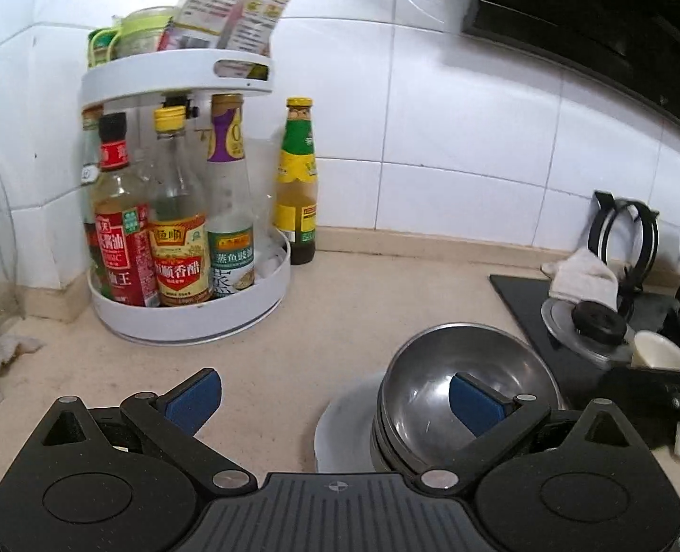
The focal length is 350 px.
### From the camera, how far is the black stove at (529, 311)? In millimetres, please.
486 millimetres

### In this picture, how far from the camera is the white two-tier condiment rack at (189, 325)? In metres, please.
0.358 metres

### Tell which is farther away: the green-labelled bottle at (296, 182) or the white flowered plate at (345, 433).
the green-labelled bottle

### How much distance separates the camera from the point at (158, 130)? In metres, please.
0.280 metres

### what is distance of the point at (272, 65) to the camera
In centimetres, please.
35.3 centimetres

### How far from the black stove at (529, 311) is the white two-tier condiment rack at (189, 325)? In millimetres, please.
474 millimetres

